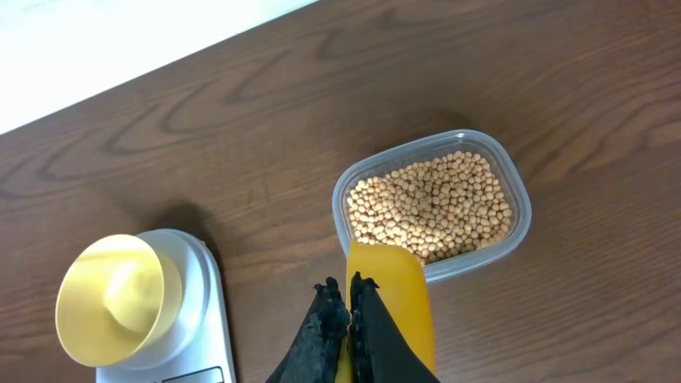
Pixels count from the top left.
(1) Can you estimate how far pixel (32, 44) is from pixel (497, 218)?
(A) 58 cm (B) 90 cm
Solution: (A) 58 cm
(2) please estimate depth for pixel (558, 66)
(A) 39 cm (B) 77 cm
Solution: (A) 39 cm
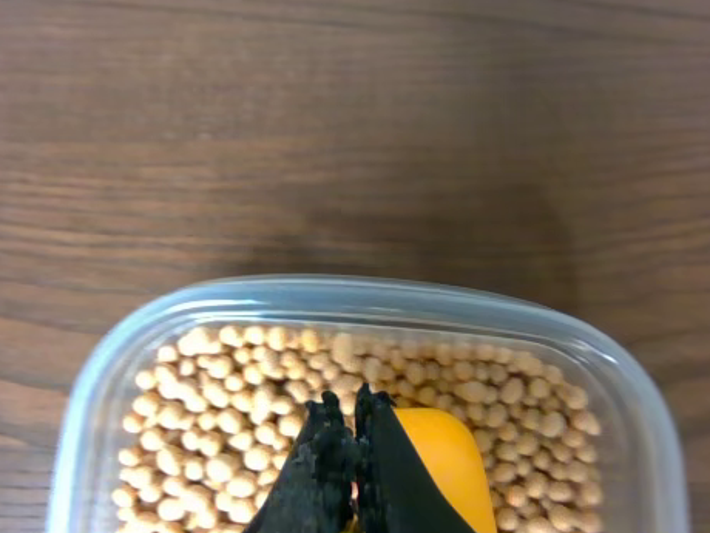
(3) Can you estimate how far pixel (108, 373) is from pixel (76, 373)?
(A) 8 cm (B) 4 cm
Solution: (A) 8 cm
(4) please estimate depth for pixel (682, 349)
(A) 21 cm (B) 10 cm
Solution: (A) 21 cm
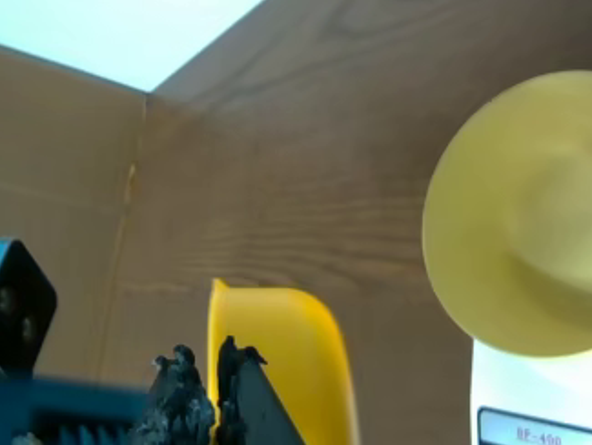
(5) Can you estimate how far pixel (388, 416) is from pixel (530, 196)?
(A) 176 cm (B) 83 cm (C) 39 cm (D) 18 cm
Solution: (D) 18 cm
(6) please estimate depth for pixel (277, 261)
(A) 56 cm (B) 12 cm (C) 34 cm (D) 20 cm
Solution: (A) 56 cm
